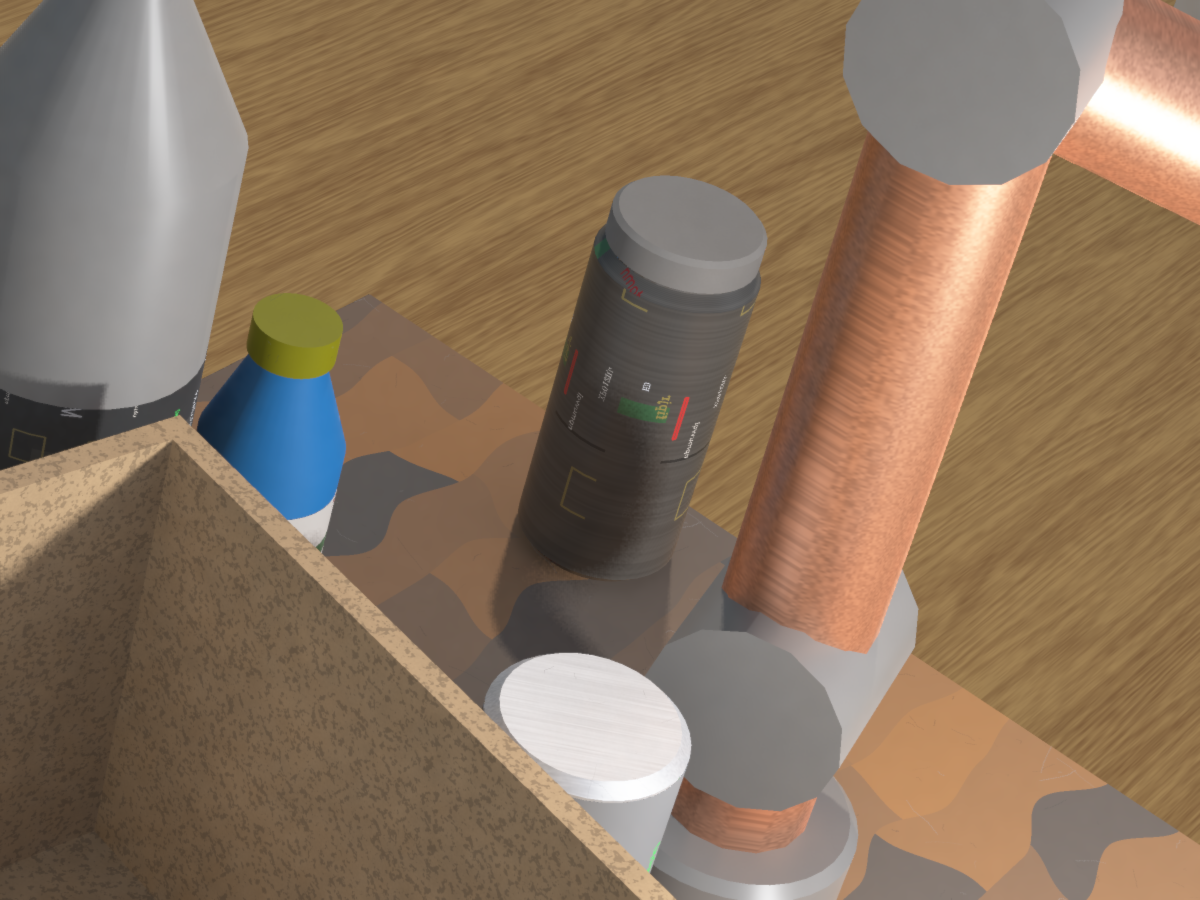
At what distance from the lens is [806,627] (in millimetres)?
1029

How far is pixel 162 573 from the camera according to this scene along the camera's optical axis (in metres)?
0.995

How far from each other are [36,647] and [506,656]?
250 millimetres

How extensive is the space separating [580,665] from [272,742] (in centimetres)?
10.2

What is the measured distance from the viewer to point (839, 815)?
1.114 meters

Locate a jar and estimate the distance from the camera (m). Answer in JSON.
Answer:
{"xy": [642, 377], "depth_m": 1.178}

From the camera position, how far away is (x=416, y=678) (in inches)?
35.85

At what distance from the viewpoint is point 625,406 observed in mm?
1187

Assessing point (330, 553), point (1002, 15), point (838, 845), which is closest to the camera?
point (1002, 15)

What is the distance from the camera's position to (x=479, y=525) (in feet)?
4.108

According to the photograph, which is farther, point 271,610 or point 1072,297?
point 1072,297

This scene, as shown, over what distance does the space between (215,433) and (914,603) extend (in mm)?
242

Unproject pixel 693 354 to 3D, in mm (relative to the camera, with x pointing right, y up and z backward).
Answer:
(34, 35, -1173)

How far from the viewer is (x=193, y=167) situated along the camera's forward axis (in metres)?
0.962

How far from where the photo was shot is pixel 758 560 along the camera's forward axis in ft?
3.370

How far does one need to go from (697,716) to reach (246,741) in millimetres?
154

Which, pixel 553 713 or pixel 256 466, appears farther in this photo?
pixel 256 466

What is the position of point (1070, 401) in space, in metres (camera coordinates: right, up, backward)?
(0.431, 0.044, -2.935)
